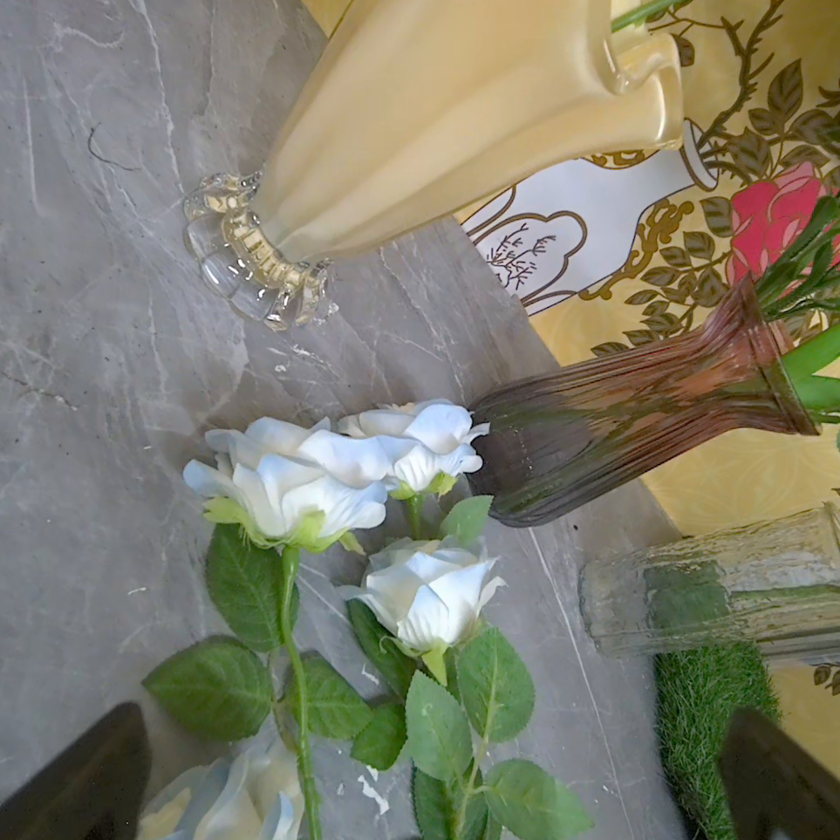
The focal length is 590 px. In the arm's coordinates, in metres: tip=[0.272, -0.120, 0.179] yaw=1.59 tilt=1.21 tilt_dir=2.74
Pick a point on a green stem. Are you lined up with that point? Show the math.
Green stem: at (290, 551)
Going straight down, the gripper lands at: (40, 769)
Error right in the picture ≈ 0.074 m
Error up in the picture ≈ 0.083 m
Picture right, in the arm's axes = (cos(yaw), sin(yaw)) = (cos(1.59), sin(1.59)) = (-0.019, 1.000)
Picture up, in the arm's axes = (-sin(yaw), cos(yaw)) = (-1.000, -0.019)
Move = error right × picture right + error up × picture up = 0.074 × (-0.019, 1.000) + 0.083 × (-1.000, -0.019) = (-0.084, 0.072) m
Target = tip + move = (0.272, -0.120) + (-0.084, 0.072) = (0.188, -0.048) m
Length of the move = √((-0.084)² + 0.072²) = 0.111 m
Lined up (within 0.02 m)? 0.111 ≥ 0.02, so no
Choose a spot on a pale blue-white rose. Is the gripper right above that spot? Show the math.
Pale blue-white rose: at (296, 482)
Going straight down, the gripper lands at: (40, 769)
Error right in the picture ≈ 0.051 m
Error up in the picture ≈ 0.098 m
Picture right, in the arm's axes = (cos(yaw), sin(yaw)) = (cos(1.59), sin(1.59)) = (-0.019, 1.000)
Picture up, in the arm's axes = (-sin(yaw), cos(yaw)) = (-1.000, -0.019)
Move = error right × picture right + error up × picture up = 0.051 × (-0.019, 1.000) + 0.098 × (-1.000, -0.019) = (-0.099, 0.049) m
Target = tip + move = (0.272, -0.120) + (-0.099, 0.049) = (0.173, -0.071) m
Length of the move = √((-0.099)² + 0.049²) = 0.110 m
Lined up (within 0.02 m)? 0.110 ≥ 0.02, so no
